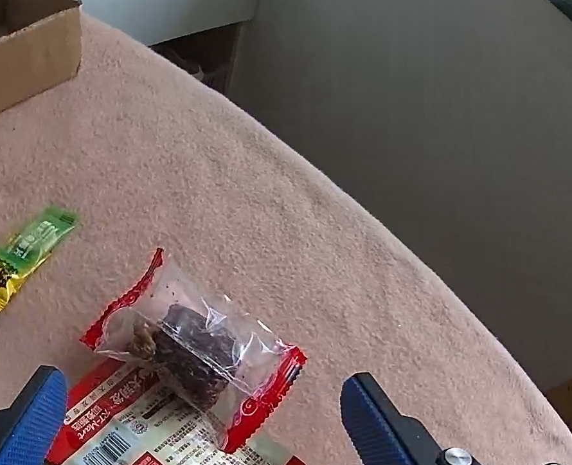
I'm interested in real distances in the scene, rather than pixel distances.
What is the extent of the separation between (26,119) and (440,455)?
0.968 feet

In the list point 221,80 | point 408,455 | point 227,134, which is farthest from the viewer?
point 221,80

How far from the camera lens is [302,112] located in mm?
773

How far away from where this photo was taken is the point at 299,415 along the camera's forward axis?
0.171m

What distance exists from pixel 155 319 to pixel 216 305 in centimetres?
2.6

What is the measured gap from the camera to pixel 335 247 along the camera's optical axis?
0.237 m

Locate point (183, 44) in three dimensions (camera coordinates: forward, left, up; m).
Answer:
(0.738, 0.193, 0.394)

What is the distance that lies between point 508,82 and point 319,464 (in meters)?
0.578

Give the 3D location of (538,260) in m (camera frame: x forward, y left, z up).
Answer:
(0.599, -0.456, -0.037)

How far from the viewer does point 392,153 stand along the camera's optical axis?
0.699 m

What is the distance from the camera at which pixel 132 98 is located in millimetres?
264

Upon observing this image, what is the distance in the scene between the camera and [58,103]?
9.63 inches

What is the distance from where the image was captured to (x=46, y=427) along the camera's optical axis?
0.262ft

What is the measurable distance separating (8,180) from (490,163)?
646 mm

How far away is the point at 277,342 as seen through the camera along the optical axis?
164 millimetres

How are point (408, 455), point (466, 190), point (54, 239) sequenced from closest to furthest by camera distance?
1. point (408, 455)
2. point (54, 239)
3. point (466, 190)

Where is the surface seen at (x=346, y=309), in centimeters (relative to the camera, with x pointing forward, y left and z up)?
(21.4, -3.4, -4.1)

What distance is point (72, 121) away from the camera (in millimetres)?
236

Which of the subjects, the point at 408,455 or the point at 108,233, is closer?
the point at 408,455

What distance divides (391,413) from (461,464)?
24 millimetres

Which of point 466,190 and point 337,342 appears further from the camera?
point 466,190

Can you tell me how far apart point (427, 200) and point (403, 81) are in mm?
218
